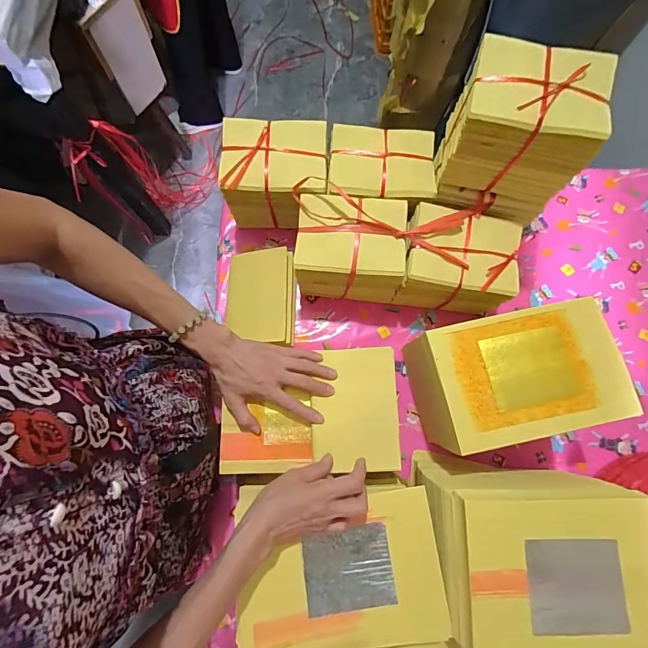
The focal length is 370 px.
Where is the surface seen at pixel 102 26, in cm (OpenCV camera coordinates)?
(-59.1, -79.5, 98.6)

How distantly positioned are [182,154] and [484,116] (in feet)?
4.56

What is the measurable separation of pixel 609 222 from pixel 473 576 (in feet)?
2.19

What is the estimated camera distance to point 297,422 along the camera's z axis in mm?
498

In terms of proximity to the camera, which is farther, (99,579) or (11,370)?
(99,579)

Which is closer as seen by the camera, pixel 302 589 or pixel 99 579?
pixel 99 579

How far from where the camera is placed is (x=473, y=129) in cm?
45.5

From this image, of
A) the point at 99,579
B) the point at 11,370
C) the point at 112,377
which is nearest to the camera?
the point at 11,370

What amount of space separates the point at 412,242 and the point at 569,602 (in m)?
0.47

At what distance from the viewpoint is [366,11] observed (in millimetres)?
1651

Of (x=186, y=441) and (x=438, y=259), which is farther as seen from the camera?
(x=438, y=259)

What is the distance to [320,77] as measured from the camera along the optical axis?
5.243 feet

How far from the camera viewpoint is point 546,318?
0.49m

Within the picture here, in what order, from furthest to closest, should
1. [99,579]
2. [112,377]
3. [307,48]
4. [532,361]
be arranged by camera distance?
1. [307,48]
2. [532,361]
3. [112,377]
4. [99,579]

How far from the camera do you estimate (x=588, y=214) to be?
69.8cm

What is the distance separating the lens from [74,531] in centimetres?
23.4

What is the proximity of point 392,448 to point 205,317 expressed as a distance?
290 mm

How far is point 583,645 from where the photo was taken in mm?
386

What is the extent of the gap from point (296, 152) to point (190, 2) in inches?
54.16

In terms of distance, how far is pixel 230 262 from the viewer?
656 mm

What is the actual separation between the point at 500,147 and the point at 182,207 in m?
1.31

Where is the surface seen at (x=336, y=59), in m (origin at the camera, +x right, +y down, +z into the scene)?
(0.052, -1.138, 1.586)

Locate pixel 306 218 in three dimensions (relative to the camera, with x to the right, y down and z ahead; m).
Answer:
(-0.026, -0.157, 0.547)
